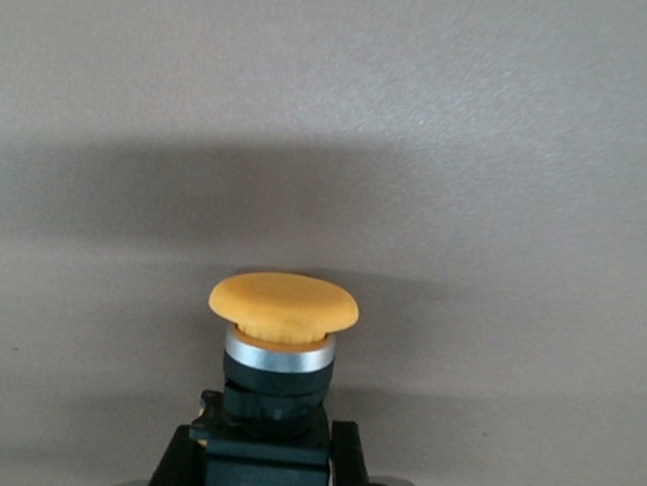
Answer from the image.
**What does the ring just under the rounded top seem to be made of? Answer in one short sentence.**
It seems to be made of silvery metal.

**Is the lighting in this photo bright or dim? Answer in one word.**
Dim

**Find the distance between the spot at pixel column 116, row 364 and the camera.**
From the viewpoint of this photo, the spot at pixel column 116, row 364 is 0.174 m away.

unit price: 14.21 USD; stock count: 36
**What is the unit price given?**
14.21 USD

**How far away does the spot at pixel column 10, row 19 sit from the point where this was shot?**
The estimated depth of the spot at pixel column 10, row 19 from the camera is 0.158 m.

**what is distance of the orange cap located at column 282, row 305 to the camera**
The image puts the orange cap located at column 282, row 305 at a depth of 0.142 m.

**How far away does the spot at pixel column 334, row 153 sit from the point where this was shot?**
Looking through the camera, the spot at pixel column 334, row 153 is about 0.165 m away.

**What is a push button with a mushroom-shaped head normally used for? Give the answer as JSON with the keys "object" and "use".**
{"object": "push button", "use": "pressed by hand to start, stop or control a machine"}

